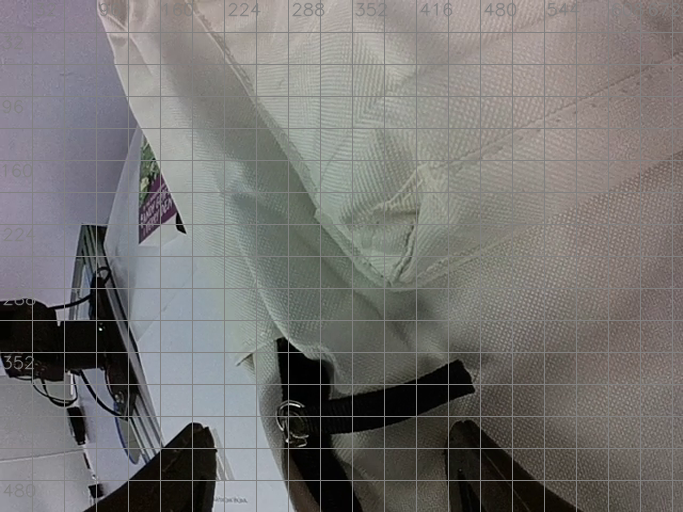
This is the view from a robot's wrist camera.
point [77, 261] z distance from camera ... 50.1 centimetres
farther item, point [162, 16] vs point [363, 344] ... Point [162, 16]
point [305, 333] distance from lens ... 10.2 centimetres
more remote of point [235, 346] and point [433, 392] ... Point [235, 346]
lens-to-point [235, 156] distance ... 11.8 centimetres
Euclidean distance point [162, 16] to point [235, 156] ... 9.1 centimetres
